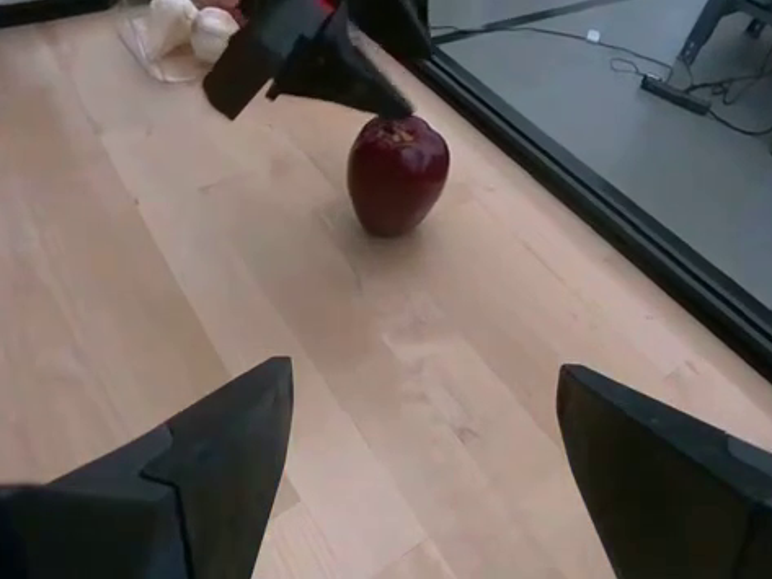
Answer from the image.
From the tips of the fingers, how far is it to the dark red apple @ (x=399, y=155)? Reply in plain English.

Roughly 25.3 cm.

